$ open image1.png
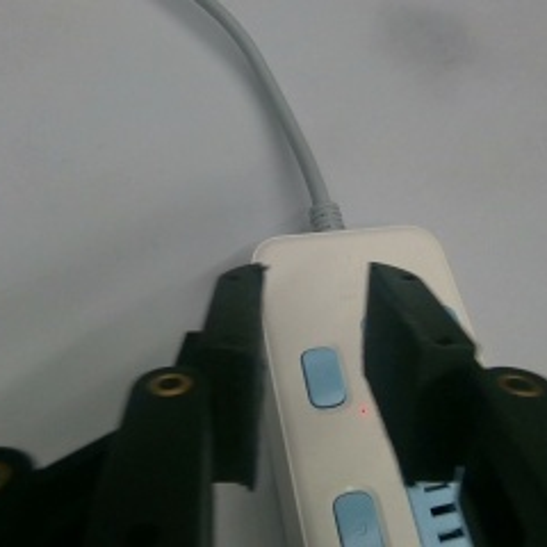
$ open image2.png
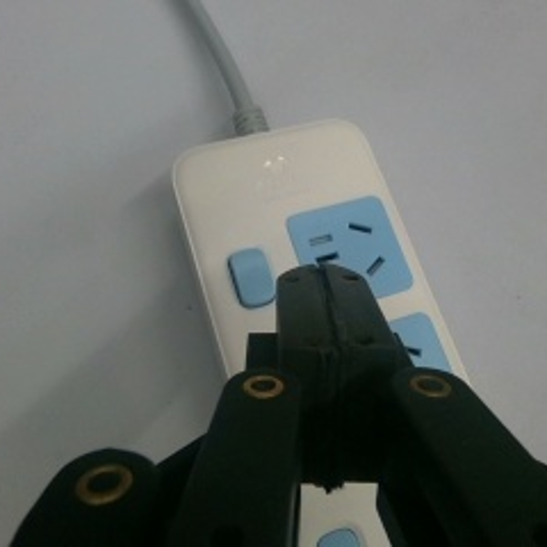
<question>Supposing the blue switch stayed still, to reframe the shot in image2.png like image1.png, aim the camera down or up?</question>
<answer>up</answer>
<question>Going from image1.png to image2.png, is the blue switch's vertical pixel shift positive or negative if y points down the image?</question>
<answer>negative</answer>
